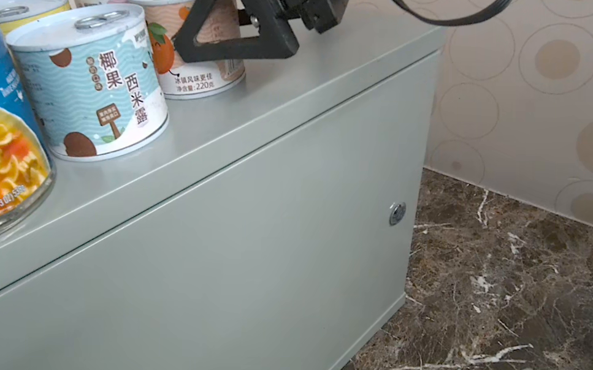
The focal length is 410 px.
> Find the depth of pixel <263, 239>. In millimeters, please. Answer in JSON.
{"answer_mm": 304}
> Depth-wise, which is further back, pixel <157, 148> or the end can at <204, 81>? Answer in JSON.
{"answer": "end can at <204, 81>"}
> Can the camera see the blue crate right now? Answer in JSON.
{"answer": false}
